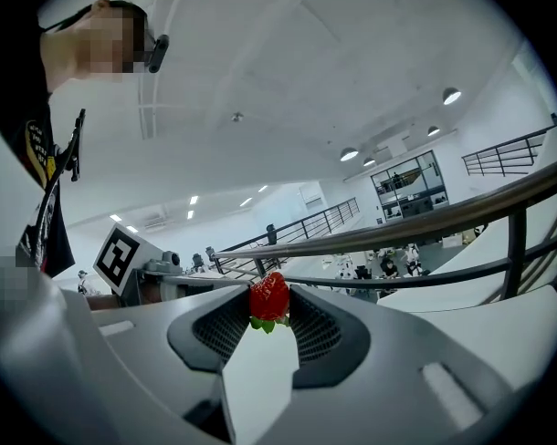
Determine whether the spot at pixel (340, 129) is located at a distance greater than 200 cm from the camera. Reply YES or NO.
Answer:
YES.
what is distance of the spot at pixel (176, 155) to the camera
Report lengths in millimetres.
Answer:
Approximately 2059 mm.
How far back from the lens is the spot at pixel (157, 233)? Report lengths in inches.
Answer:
Approximately 224.8 in.
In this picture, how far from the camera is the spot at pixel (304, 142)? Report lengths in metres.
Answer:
Approximately 4.361 m.
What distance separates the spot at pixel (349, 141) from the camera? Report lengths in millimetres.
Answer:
Approximately 4955 mm.
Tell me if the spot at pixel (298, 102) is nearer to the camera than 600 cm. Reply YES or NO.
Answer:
YES.
